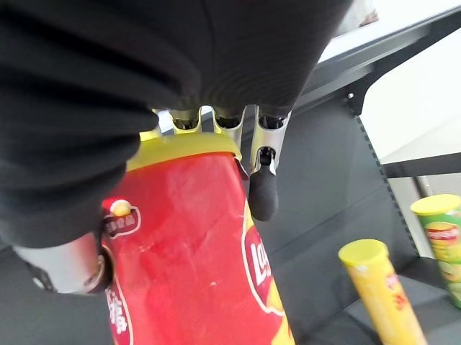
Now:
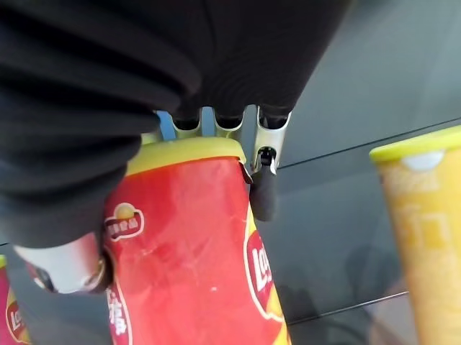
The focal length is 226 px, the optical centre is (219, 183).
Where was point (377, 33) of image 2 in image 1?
[327, 170]
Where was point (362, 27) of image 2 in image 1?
[320, 168]
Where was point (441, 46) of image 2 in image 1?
[360, 169]
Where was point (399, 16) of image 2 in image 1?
[337, 159]
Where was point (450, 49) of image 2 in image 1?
[365, 169]
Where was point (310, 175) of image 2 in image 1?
[310, 249]
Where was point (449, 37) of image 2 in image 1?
[364, 163]
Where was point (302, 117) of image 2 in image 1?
[299, 219]
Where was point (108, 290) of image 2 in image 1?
on the gripper
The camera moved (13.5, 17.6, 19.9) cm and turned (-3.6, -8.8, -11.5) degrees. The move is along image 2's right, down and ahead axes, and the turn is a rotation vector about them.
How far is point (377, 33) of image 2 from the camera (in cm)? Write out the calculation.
Match in image 1: (327, 170)
Lens distortion: small
With the camera's turn undone = (327, 170) rotated by (3.6, 8.8, 11.5) degrees = (376, 182)
Disparity in y = 182 - 33 = 149 px
Pixels from centre = 182 - 183 = -1 px
Depth = (focal length * move down - pixels from centre * move ahead) / disparity = (226 * 17.6 - (-1) * 19.9) / 149 = (3977.6 - (-19.9)) / 149 = 3997.5 / 149 = 26.8 cm
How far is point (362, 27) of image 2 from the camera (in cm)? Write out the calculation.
Match in image 1: (320, 168)
Lens distortion: small
With the camera's turn undone = (320, 168) rotated by (3.6, 8.8, 11.5) degrees = (368, 178)
Disparity in y = 178 - 27 = 151 px
Pixels from centre = 178 - 183 = -5 px
Depth = (focal length * move down - pixels from centre * move ahead) / disparity = (226 * 17.6 - (-5) * 19.9) / 151 = (3977.6 - (-99.5)) / 151 = 4077.1 / 151 = 27.0 cm
